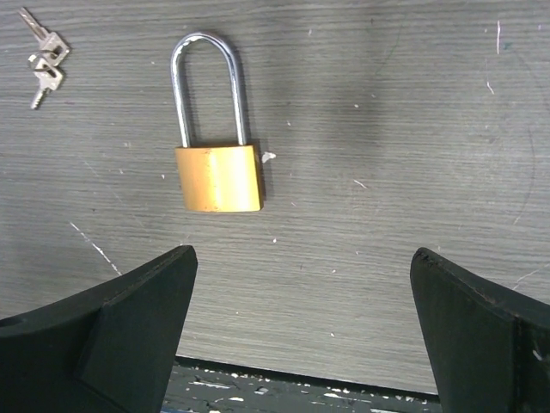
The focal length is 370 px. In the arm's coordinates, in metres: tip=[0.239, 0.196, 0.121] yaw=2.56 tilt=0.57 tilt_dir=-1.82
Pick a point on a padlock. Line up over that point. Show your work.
Padlock: at (219, 168)
Going straight down, the gripper lands at: (335, 184)
Gap right in the picture ≈ -0.075 m
Gap up in the picture ≈ 0.012 m
Picture right, in the arm's axes = (cos(yaw), sin(yaw)) = (cos(2.56), sin(2.56)) = (-0.836, 0.549)
Picture up, in the arm's axes = (-sin(yaw), cos(yaw)) = (-0.549, -0.836)
Move = gap right × picture right + gap up × picture up = -0.075 × (-0.836, 0.549) + 0.012 × (-0.549, -0.836) = (0.056, -0.051) m
Target = tip + move = (0.239, 0.196) + (0.056, -0.051) = (0.295, 0.145) m
Distance to move = √(0.056² + (-0.051)²) = 0.076 m
Lined up before the move (within 0.02 m)? 0.076 ≥ 0.02, so no
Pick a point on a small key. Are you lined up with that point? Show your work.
Small key: at (50, 75)
Going straight down, the gripper lands at: (335, 184)
Gap right in the picture ≈ -0.201 m
Gap up in the picture ≈ 0.071 m
Picture right, in the arm's axes = (cos(yaw), sin(yaw)) = (cos(2.56), sin(2.56)) = (-0.836, 0.549)
Picture up, in the arm's axes = (-sin(yaw), cos(yaw)) = (-0.549, -0.836)
Move = gap right × picture right + gap up × picture up = -0.201 × (-0.836, 0.549) + 0.071 × (-0.549, -0.836) = (0.129, -0.170) m
Target = tip + move = (0.239, 0.196) + (0.129, -0.170) = (0.368, 0.026) m
Distance to move = √(0.129² + (-0.170)²) = 0.213 m
Lined up (within 0.02 m)? 0.213 ≥ 0.02, so no
